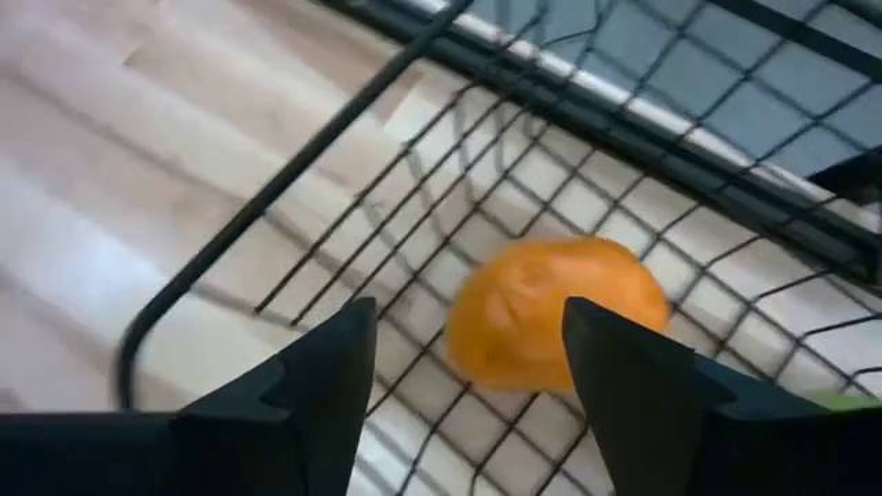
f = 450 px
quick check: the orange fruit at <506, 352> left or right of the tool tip right
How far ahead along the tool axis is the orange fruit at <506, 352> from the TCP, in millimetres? 51 mm
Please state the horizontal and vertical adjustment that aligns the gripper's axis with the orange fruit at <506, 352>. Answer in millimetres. right 15 mm, down 43 mm
